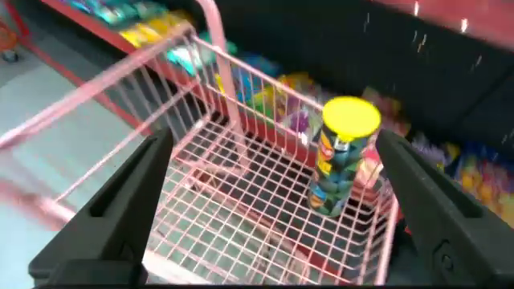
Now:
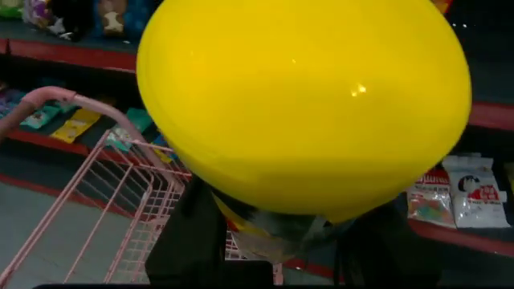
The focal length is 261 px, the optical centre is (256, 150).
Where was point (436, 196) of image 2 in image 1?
out of view
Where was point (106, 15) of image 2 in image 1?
out of view
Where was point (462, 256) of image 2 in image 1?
out of view
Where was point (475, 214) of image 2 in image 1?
out of view
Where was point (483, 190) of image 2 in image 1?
out of view
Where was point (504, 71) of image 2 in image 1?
out of view
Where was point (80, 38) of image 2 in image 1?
out of view
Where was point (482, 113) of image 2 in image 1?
out of view
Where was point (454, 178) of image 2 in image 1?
out of view
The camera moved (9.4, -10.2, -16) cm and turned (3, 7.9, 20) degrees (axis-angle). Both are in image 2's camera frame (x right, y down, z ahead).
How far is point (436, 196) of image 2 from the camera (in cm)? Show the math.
Match in image 1: out of view, so can't triangulate
Estimated depth ≈ 75.6 cm
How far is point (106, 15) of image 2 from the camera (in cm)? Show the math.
Match in image 1: out of view, so can't triangulate
Estimated depth ≈ 64.8 cm
